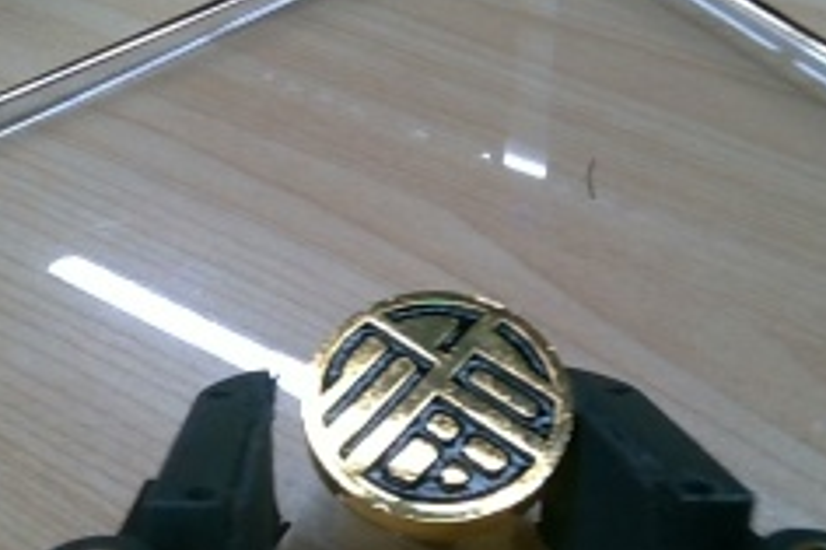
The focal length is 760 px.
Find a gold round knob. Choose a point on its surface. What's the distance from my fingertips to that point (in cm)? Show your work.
Where the fingertips would meet: at (405, 419), depth ≈ 11.2 cm
Gold round knob: at (435, 404), depth ≈ 8.9 cm
Forward = object depth - fingertip depth = 8.9 - 11.2 = -2.3 cm
Right of the fingertips ≈ 0.2 cm
Down from the fingertips ≈ -0.3 cm
Distance = √(forward² + right² + down²) = √((-2.3)² + 0.2² + (-0.3)²) = 2.3 cm
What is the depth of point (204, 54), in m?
0.178
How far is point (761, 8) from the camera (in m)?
0.178
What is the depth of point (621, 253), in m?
0.141
